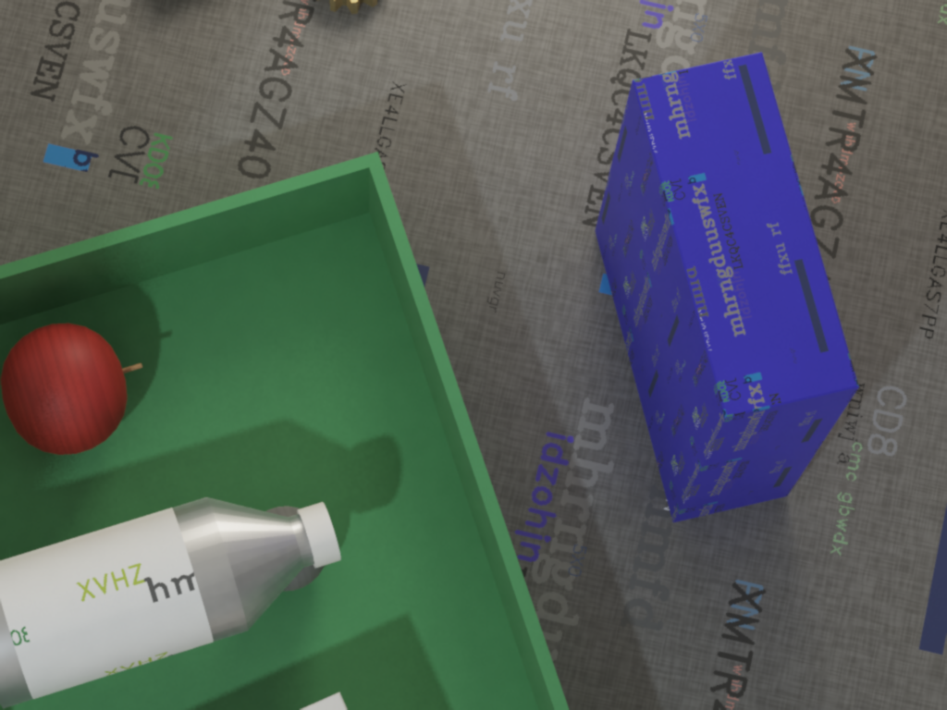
From where the camera is, is point x=108, y=305 the more distant one compared to the box near x=720, y=287? Answer yes or no. Yes
0.7 m — is point x=281, y=275 closer than that to the camera? Answer yes or no. No
Quick sanity check: the bottle near x=147, y=590 more than 0.5 m out from the camera? Answer yes or no. Yes
Tell me how far into the scene point x=608, y=269 sits, measured from the camera. In m, please. A rough figure will do. About 1.5 m
Quick one: depth of point x=360, y=153? In m, please. A rough figure will do. About 1.5 m
How far back from the lens is point x=72, y=322? In m, please. A rough figure will do. About 1.4 m
